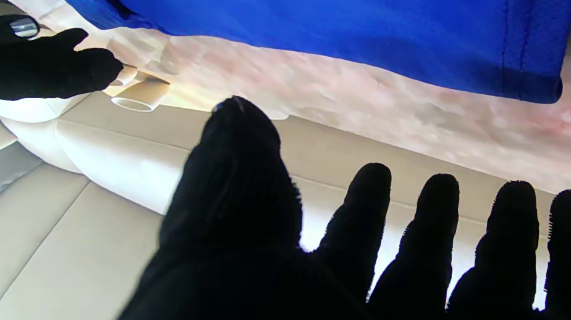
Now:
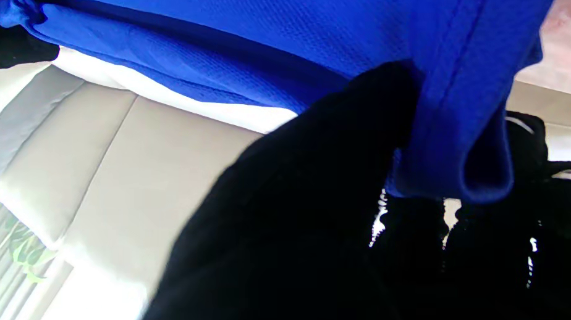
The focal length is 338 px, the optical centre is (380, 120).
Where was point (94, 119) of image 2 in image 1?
[36, 206]
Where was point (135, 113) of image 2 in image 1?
[81, 200]
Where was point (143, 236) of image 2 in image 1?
out of view
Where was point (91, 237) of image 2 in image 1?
out of view
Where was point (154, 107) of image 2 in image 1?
[103, 194]
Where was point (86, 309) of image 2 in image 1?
out of view
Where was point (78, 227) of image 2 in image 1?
out of view
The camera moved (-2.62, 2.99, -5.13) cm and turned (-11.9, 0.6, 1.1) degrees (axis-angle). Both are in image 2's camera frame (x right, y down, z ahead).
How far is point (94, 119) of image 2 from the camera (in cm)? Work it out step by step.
In image 1: (36, 206)
Lens distortion: too large to triangulate
Estimated depth: about 48.2 cm
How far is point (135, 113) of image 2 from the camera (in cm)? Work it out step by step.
In image 1: (81, 200)
Lens distortion: small
Without the rotation = (81, 200) rotated by (11.9, -0.6, -1.1) degrees = (84, 134)
Parallax in x = 84 - 135 = -51 px
Pixels from centre = 84 - 380 = -296 px
Depth = (focal length * move right - pixels from centre * move ahead) / parallax = (338 * (-2.62) - (-296) * (-5.13)) / (-51) = (-885.56 - 1518.48) / (-51) = -2404.04 / (-51) = 47.1 cm
